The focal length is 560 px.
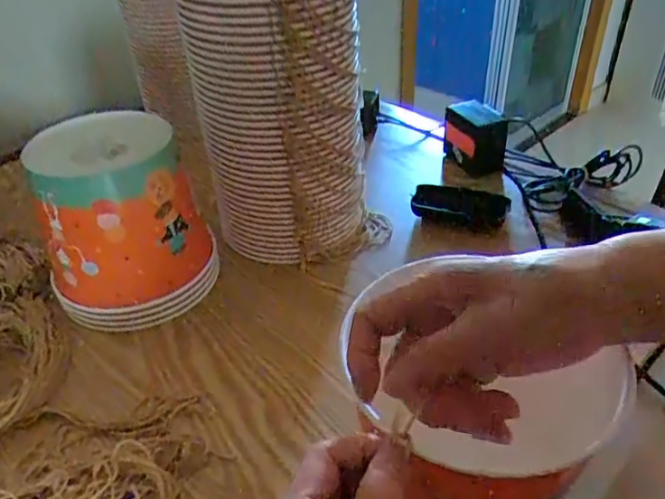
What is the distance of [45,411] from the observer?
1.498 ft

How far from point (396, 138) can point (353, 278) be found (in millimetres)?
321

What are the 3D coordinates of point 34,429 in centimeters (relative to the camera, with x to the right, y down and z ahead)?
(-23.6, 14.3, 44.6)

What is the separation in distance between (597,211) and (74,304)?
579 millimetres

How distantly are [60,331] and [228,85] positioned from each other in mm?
277

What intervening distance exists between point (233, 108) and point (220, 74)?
0.035m

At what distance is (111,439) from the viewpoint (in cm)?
44.1

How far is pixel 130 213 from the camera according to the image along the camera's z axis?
48.6cm

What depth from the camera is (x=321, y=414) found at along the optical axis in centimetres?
45.5

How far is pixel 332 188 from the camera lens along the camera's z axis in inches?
22.35

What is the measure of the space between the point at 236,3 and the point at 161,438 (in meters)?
0.351

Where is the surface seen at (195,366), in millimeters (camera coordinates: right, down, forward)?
(-122, 104, 500)

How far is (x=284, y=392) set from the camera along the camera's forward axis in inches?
18.71

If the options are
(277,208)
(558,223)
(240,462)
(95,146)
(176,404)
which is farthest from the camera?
(558,223)

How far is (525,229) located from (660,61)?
2.233 metres

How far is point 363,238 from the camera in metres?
0.635

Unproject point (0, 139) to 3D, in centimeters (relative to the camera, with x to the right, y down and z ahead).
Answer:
(-65.5, -21.7, 110.9)

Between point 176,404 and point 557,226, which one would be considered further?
point 557,226

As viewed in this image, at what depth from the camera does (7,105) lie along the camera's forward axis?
103.8 cm

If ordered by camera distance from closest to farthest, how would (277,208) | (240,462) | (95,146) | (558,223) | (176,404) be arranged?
1. (240,462)
2. (176,404)
3. (95,146)
4. (277,208)
5. (558,223)

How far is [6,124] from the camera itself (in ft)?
3.521

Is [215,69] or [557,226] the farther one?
[557,226]

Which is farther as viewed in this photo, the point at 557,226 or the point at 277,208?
the point at 557,226
